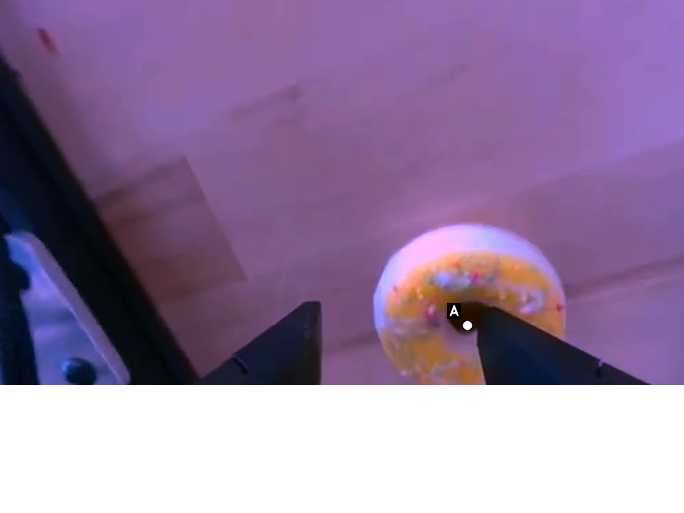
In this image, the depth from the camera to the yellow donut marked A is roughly 10.9 cm.
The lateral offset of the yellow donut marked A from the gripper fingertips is 1.5 cm right.
